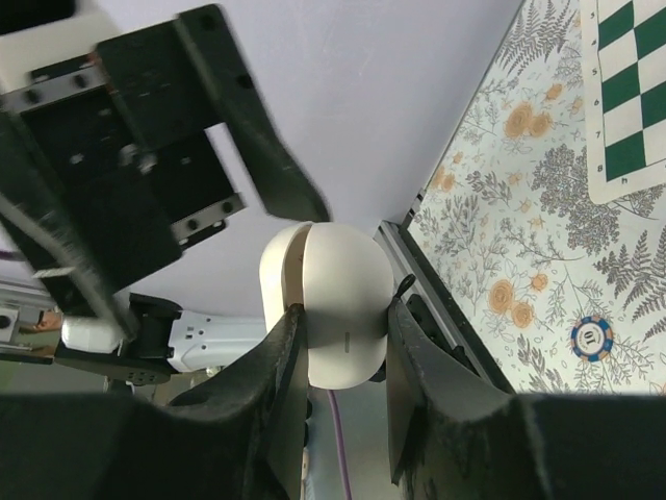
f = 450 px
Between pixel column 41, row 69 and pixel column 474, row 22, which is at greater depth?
Pixel column 474, row 22.
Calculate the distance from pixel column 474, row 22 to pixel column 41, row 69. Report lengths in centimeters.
64.8 centimeters.
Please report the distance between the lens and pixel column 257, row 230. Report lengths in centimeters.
80.0 centimeters.
